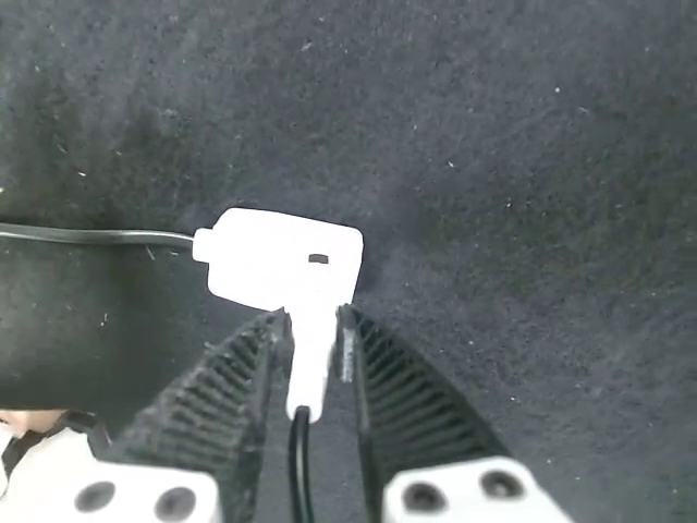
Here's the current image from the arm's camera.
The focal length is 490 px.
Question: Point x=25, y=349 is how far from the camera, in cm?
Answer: roughly 20.4 centimetres

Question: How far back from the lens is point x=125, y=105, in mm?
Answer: roughly 154 millimetres

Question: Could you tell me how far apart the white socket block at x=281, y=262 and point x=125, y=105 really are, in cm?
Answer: roughly 6.8 centimetres

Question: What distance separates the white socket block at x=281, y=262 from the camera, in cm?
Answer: roughly 15.6 centimetres

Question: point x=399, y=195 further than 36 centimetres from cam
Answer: no

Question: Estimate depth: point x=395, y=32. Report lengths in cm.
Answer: roughly 14.2 centimetres

